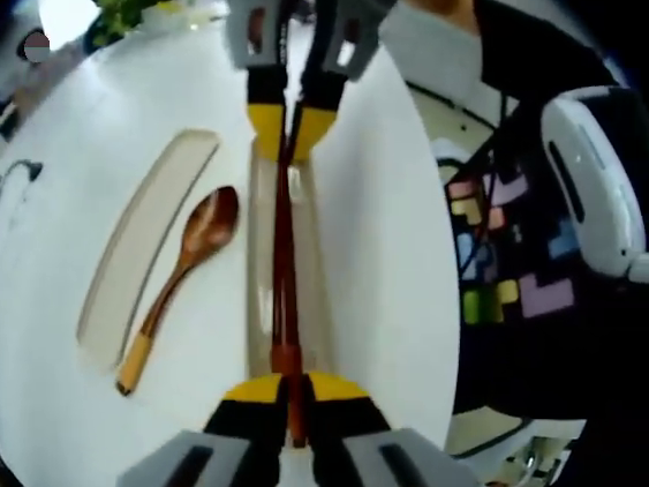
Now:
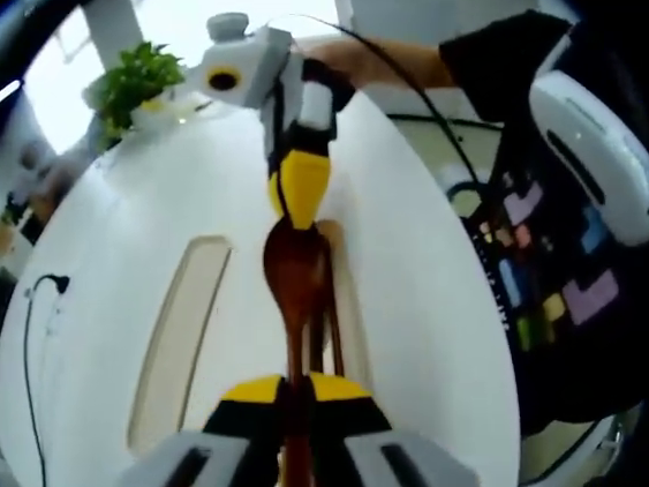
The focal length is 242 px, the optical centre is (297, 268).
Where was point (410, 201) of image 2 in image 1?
[402, 158]
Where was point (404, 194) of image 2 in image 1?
[398, 150]
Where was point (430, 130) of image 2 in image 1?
[437, 109]
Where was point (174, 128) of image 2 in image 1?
[183, 33]
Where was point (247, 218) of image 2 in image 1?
[239, 127]
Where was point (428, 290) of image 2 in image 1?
[398, 240]
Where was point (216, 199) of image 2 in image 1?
[212, 104]
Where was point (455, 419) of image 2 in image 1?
[398, 368]
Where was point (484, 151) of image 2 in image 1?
hidden
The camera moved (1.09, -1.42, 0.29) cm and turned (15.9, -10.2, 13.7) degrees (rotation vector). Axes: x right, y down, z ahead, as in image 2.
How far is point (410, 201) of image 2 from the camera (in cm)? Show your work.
Same point in image 1: (402, 158)
Lens distortion: too large to triangulate
Depth by eye ~ 23.1 cm
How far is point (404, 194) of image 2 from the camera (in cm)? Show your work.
Same point in image 1: (398, 150)
Lens distortion: too large to triangulate
Depth by eye ~ 23.8 cm
